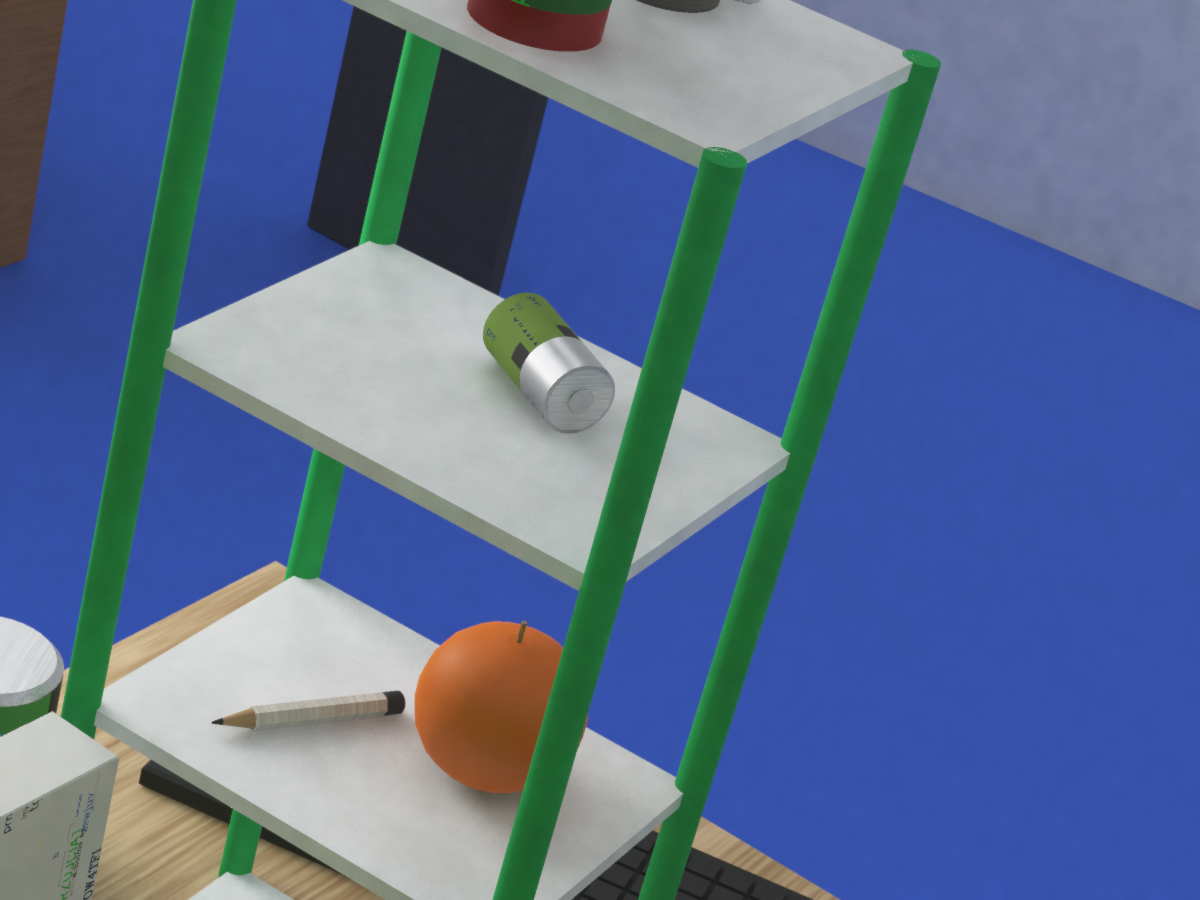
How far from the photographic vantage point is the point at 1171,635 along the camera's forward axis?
3.565 metres

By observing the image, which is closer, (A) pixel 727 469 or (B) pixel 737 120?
(B) pixel 737 120

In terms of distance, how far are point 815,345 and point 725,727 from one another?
7.67 inches

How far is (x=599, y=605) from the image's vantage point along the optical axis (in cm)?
114.2

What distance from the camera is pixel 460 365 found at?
1.271 metres

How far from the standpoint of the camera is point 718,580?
3.424 m

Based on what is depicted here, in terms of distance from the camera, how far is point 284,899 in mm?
1519

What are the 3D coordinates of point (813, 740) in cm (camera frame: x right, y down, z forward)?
(22.7, 30.9, 318.7)

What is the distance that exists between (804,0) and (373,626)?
3231 millimetres

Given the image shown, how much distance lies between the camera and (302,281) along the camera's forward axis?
1.302 m

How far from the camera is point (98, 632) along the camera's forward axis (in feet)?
4.216

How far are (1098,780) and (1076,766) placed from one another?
2.9cm

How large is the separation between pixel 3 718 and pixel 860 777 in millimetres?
1808

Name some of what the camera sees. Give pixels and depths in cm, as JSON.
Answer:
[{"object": "pencil", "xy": [317, 711], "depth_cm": 133.4}]

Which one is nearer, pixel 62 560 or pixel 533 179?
pixel 62 560

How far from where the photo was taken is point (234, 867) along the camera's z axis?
152.4 cm

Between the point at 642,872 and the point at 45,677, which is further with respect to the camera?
the point at 642,872

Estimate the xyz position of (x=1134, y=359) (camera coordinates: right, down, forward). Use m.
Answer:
(0.752, -0.127, 4.216)
